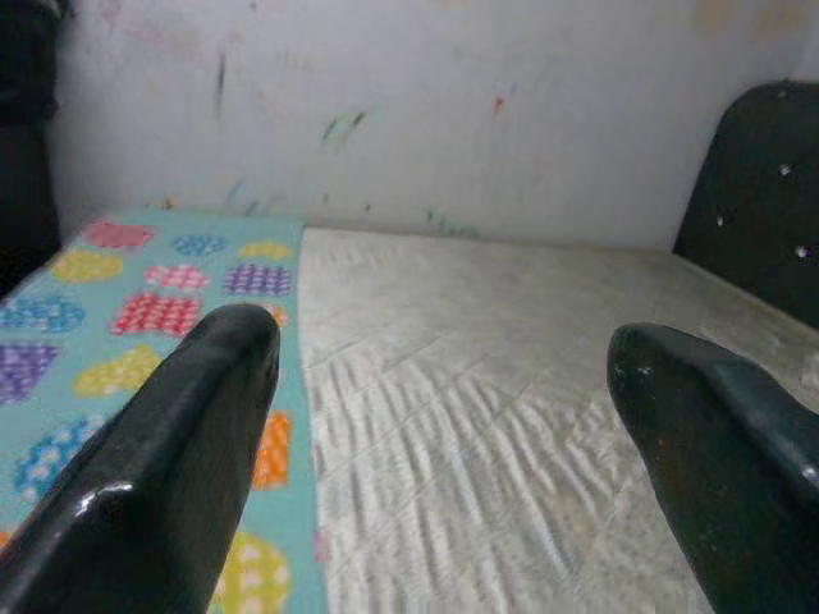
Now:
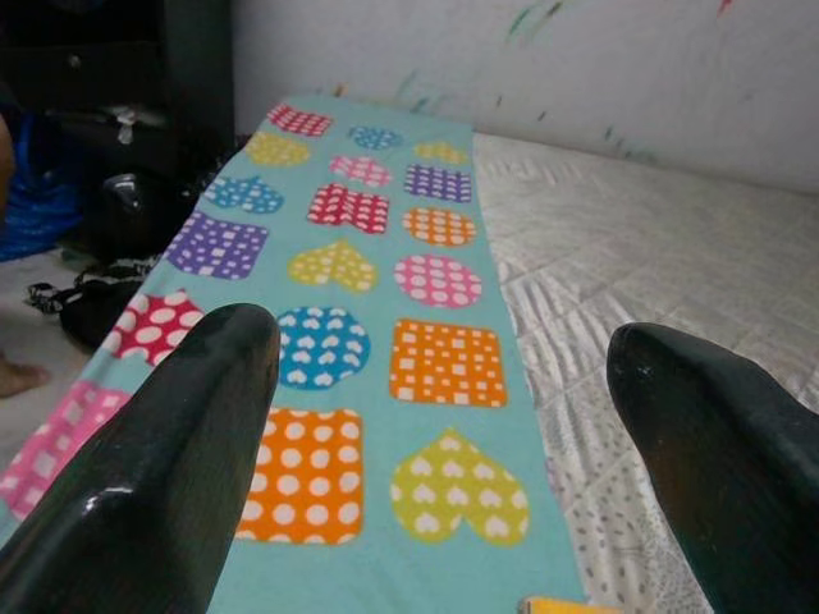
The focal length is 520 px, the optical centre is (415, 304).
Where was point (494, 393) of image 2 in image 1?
[276, 475]
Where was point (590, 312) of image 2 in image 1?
[390, 381]
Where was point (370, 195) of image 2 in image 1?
[183, 300]
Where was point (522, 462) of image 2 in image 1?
[293, 537]
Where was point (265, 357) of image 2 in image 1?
on the gripper
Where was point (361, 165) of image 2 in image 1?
[179, 272]
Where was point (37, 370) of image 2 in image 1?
out of view
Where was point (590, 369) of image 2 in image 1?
[381, 435]
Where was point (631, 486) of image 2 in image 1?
[401, 541]
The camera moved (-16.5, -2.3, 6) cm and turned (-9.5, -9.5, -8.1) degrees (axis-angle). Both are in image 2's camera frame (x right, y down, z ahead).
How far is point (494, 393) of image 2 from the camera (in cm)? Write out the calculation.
In image 1: (276, 475)
Lens distortion: small
With the camera's turn undone = (276, 475) rotated by (9.5, 9.5, 8.1) degrees = (353, 366)
Shift in x = 353 - 494 = -141 px
Pixels from centre = 353 - 415 = -62 px
Depth = (focal length * move right - pixels from centre * move ahead) / shift = (520 * (-16.5) - (-62) * 6) / (-141) = (-8580 - (-372)) / (-141) = -8208 / (-141) = 58.2 cm
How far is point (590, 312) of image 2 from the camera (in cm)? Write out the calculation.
In image 1: (390, 381)
Lens distortion: small
With the camera's turn undone = (390, 381) rotated by (9.5, 9.5, 8.1) degrees = (472, 296)
Shift in x = 472 - 590 = -118 px
Pixels from centre = 472 - 415 = 57 px
Depth = (focal length * move right - pixels from centre * move ahead) / shift = (520 * (-16.5) - 57 * 6) / (-118) = (-8580 - 342) / (-118) = -8922 / (-118) = 75.6 cm
